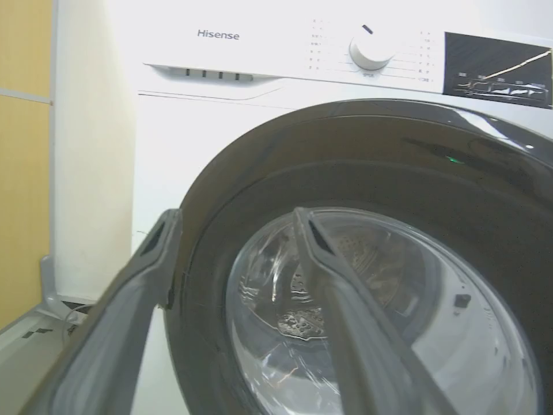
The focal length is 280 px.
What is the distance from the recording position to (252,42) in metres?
0.350

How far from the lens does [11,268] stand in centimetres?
74.7

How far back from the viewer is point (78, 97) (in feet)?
2.659

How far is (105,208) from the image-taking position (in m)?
0.909

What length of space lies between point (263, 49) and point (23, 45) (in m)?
0.764

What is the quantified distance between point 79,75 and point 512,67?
1.031 meters

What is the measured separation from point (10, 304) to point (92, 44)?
83.8 centimetres

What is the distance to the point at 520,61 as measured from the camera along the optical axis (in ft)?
1.256

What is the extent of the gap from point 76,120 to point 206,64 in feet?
2.428

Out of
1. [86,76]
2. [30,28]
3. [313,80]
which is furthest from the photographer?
[86,76]

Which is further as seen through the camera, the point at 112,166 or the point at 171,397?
the point at 112,166

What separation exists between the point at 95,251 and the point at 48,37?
27.50 inches

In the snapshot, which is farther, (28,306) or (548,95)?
(28,306)

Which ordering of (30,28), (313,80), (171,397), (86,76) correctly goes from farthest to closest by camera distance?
(86,76)
(30,28)
(171,397)
(313,80)

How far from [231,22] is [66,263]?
1032mm

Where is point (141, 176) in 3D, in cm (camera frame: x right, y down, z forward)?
(-18.5, -4.3, 36.9)

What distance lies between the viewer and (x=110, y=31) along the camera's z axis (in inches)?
30.24

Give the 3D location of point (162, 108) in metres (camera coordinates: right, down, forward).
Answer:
(-0.150, -0.131, 0.355)

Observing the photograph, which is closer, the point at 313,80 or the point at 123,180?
the point at 313,80

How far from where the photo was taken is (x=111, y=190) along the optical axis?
89.4 cm

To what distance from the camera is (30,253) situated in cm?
81.6

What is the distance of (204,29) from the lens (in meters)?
0.344

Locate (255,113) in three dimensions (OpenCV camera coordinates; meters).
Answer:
(-0.028, -0.122, 0.364)
